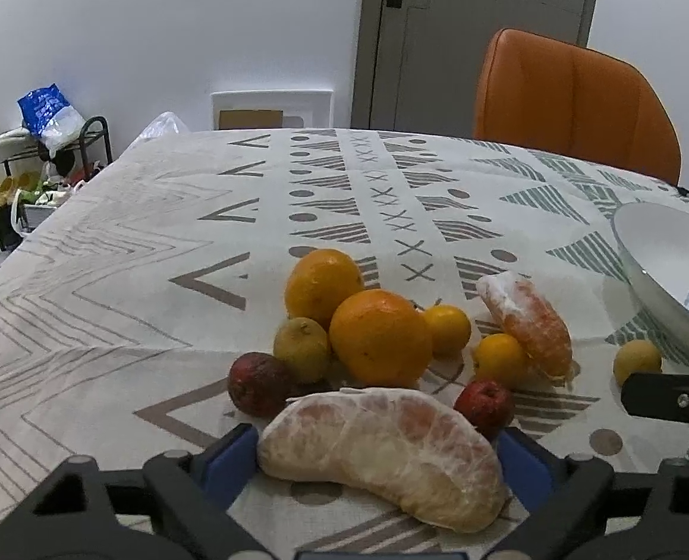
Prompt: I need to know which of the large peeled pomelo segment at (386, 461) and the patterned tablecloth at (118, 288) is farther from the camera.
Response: The patterned tablecloth is the more distant one.

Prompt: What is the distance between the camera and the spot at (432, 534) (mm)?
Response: Roughly 128 millimeters from the viewpoint.

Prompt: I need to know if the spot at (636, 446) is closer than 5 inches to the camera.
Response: no

